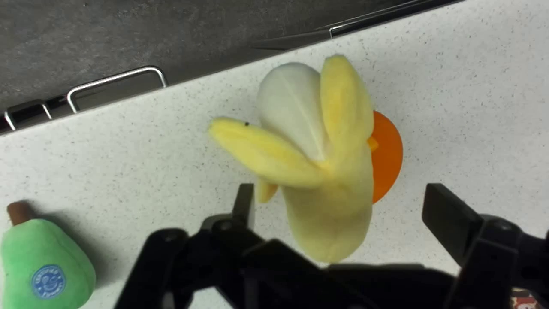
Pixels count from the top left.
Seen from the camera, point 122,294 lies at a depth of 0.08 meters.
Point 327,156 has a depth from the camera of 0.15 meters.
Relative to the camera, point 44,40 sits at a depth of 0.99 meters.
The extra depth of point 451,125 over point 348,293 is 0.23 meters.
The segment joining point 463,290 and point 348,293 has a length of 0.03 meters.
Seen from the camera, of point 463,290 and point 436,99 the further one is point 436,99.
The 3D distance between point 436,99 and point 327,156 comes to 0.20 meters.
